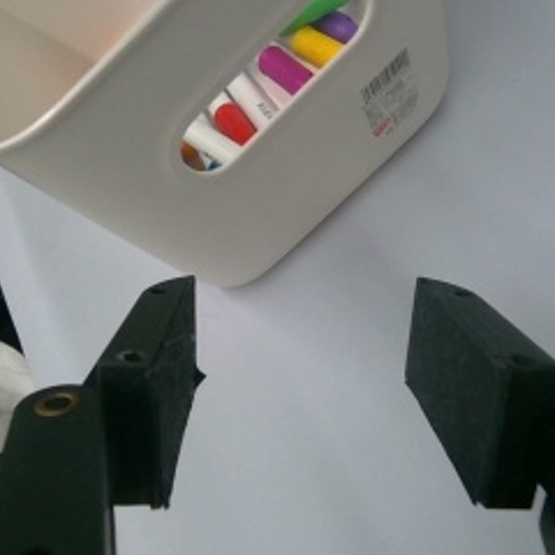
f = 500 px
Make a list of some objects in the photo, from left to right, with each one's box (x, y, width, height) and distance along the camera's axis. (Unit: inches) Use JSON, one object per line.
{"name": "colored marker", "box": [185, 118, 55, 46], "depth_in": 10.8}
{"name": "colored marker", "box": [210, 92, 47, 54], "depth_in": 11.1}
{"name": "colored marker", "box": [227, 72, 51, 58], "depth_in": 11.2}
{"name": "colored marker", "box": [259, 44, 53, 51], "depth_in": 11.1}
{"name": "colored marker", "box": [289, 25, 53, 44], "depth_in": 11.0}
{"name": "colored marker", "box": [312, 12, 46, 32], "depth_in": 11.0}

